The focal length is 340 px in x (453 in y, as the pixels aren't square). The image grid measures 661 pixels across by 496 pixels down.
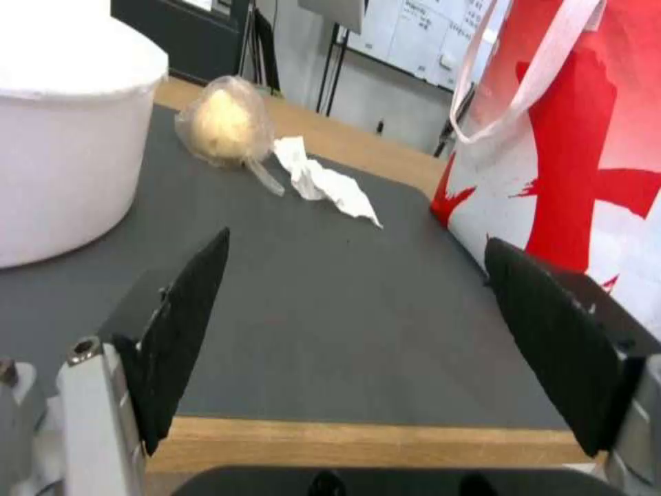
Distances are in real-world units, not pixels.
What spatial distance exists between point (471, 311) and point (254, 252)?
23.1 centimetres

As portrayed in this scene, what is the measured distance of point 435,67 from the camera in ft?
10.303

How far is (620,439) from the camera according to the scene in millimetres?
74

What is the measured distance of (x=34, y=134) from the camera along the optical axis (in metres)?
0.164

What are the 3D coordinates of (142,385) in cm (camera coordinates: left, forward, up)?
(4.1, 7.4, -2.2)

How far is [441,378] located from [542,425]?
0.089 metres

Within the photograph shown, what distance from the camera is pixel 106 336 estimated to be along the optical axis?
75 millimetres

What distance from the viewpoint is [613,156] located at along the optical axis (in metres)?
0.283

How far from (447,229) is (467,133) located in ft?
0.428

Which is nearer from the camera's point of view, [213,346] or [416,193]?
[213,346]

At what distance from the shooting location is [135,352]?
0.236 ft

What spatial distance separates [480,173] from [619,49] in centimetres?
15.6

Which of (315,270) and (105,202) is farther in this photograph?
(315,270)

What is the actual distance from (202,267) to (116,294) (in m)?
0.152

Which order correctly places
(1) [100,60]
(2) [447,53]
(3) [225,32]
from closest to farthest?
(1) [100,60] < (3) [225,32] < (2) [447,53]

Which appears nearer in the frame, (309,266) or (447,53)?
(309,266)

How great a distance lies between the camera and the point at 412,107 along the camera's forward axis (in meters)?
3.458

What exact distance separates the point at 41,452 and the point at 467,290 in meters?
0.389

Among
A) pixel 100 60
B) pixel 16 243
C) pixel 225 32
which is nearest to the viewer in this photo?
pixel 16 243

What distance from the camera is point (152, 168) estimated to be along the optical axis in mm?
340

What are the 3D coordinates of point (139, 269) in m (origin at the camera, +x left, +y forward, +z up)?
(0.135, 0.237, -0.010)

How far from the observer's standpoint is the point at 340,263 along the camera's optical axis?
335mm

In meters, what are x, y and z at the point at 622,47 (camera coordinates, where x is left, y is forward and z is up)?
(-0.241, 0.273, 0.125)
